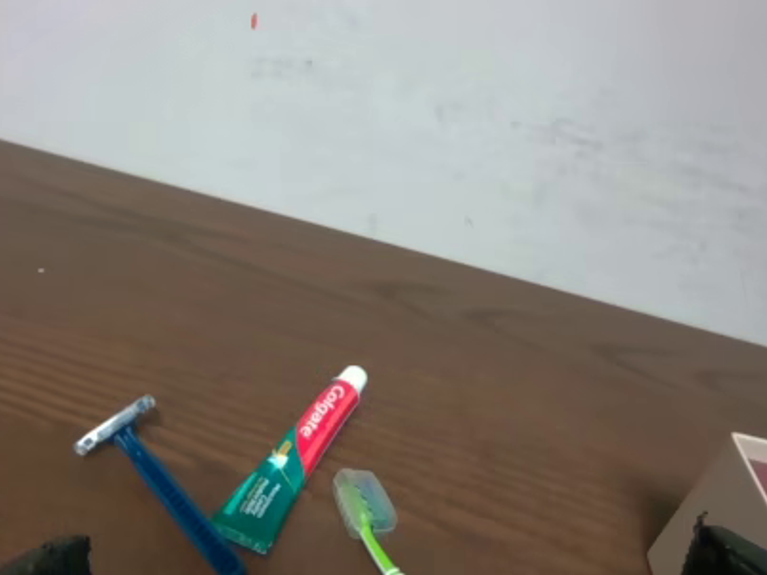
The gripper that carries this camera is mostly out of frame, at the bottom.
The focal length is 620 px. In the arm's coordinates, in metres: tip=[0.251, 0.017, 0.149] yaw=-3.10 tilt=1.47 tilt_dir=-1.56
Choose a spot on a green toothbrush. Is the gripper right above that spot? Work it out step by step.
Green toothbrush: at (362, 497)
Where the gripper would land: below the image
Gap right in the image ≈ 0.033 m
Gap up in the image ≈ 0.165 m
Image right, in the arm's axes = (cos(yaw), sin(yaw)) = (cos(-3.10), sin(-3.10)) = (-0.999, -0.042)
Image up, in the arm's axes = (-sin(yaw), cos(yaw)) = (0.042, -0.999)
Move = gap right × image right + gap up × image up = 0.033 × (-0.999, -0.042) + 0.165 × (0.042, -0.999) = (-0.026, -0.166) m
Goal = tip + move = (0.251, 0.017) + (-0.026, -0.166) = (0.225, -0.149) m
Length of the move = √((-0.026)² + (-0.166)²) = 0.168 m
Lined up (within 0.02 m)? 0.168 ≥ 0.02, so no
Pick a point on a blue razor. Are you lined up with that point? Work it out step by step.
Blue razor: at (117, 429)
Where the gripper would land: below the image
Gap right in the image ≈ -0.098 m
Gap up in the image ≈ 0.186 m
Image right, in the arm's axes = (cos(yaw), sin(yaw)) = (cos(-3.10), sin(-3.10)) = (-0.999, -0.042)
Image up, in the arm's axes = (-sin(yaw), cos(yaw)) = (0.042, -0.999)
Move = gap right × image right + gap up × image up = -0.098 × (-0.999, -0.042) + 0.186 × (0.042, -0.999) = (0.106, -0.182) m
Goal = tip + move = (0.251, 0.017) + (0.106, -0.182) = (0.357, -0.165) m
Length of the move = √(0.106² + (-0.182)²) = 0.211 m
Lined up (within 0.02 m)? 0.211 ≥ 0.02, so no
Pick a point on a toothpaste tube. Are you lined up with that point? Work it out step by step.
Toothpaste tube: at (252, 515)
Where the gripper would land: below the image
Gap right in the image ≈ -0.021 m
Gap up in the image ≈ 0.142 m
Image right, in the arm's axes = (cos(yaw), sin(yaw)) = (cos(-3.10), sin(-3.10)) = (-0.999, -0.042)
Image up, in the arm's axes = (-sin(yaw), cos(yaw)) = (0.042, -0.999)
Move = gap right × image right + gap up × image up = -0.021 × (-0.999, -0.042) + 0.142 × (0.042, -0.999) = (0.027, -0.141) m
Goal = tip + move = (0.251, 0.017) + (0.027, -0.141) = (0.278, -0.124) m
Length of the move = √(0.027² + (-0.141)²) = 0.144 m
Lined up (within 0.02 m)? 0.144 ≥ 0.02, so no
